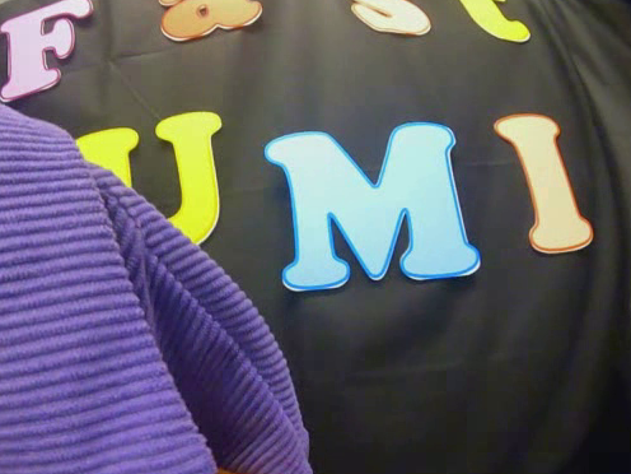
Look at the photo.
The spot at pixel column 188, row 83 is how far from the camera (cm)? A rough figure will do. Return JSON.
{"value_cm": 79}
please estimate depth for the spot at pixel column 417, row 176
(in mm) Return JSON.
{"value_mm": 762}
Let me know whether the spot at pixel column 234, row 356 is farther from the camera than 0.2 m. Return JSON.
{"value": false}
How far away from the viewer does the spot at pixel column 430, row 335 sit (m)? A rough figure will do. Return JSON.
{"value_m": 0.75}
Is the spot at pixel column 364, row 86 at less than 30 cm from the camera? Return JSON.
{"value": false}
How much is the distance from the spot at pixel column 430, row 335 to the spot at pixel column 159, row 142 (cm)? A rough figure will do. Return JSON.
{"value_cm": 69}
